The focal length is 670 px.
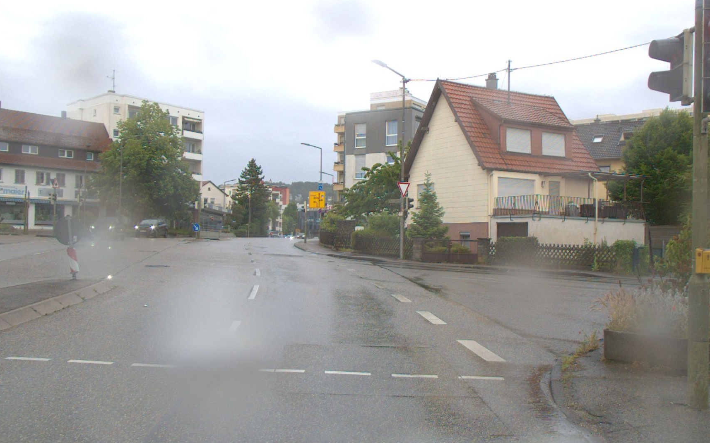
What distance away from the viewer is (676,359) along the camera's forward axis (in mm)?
6616

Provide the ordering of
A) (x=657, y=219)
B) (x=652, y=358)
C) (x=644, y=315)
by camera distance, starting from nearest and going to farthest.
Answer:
1. (x=652, y=358)
2. (x=644, y=315)
3. (x=657, y=219)

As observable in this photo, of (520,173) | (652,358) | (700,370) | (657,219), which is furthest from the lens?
(657,219)

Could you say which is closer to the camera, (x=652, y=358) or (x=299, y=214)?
(x=652, y=358)

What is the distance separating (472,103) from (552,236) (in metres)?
8.98

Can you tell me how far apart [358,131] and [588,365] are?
58.7 m

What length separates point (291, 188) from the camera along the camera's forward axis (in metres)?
62.2

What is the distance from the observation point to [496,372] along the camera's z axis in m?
7.20

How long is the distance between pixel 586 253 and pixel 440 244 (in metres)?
7.71

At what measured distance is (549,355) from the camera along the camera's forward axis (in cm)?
828

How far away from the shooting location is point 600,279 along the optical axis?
21755 millimetres

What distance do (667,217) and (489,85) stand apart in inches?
554

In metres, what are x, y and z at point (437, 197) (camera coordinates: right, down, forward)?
(4.01, -1.10, 32.45)

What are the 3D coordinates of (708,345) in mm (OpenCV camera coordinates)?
(3510, 1174, 6564)

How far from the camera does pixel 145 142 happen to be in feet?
235

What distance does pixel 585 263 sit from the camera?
26025 mm

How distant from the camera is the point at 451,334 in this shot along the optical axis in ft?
32.3

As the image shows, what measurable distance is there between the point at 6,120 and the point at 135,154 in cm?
1696

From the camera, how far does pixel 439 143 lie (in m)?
36.5

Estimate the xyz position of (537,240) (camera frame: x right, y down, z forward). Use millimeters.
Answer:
(8136, 811, 29628)

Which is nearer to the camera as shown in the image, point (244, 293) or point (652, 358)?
point (652, 358)

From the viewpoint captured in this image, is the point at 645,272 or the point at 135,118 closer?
the point at 645,272

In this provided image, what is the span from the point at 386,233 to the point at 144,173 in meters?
44.7
